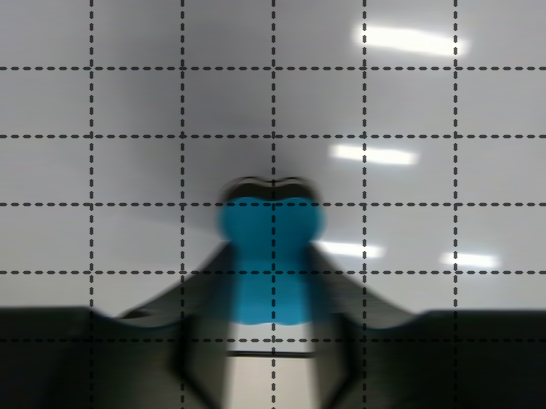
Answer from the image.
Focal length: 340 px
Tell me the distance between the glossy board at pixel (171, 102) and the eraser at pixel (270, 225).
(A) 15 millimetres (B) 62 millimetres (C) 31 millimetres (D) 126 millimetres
B
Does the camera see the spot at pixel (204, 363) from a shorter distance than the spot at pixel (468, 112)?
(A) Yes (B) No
A
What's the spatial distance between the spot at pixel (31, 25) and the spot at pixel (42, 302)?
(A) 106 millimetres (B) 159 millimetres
B
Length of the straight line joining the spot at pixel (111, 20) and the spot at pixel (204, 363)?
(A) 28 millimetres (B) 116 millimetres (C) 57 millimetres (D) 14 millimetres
B
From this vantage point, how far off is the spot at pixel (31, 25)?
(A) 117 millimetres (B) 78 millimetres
A
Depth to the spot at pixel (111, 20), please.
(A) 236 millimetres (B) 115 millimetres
B
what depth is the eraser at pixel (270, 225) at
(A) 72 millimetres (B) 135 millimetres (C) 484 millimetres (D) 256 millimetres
B
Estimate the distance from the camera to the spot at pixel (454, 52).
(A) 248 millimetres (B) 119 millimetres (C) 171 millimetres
B
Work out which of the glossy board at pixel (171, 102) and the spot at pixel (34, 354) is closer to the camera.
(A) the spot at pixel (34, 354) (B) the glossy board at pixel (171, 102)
A
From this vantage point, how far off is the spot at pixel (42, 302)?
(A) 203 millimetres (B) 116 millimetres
A
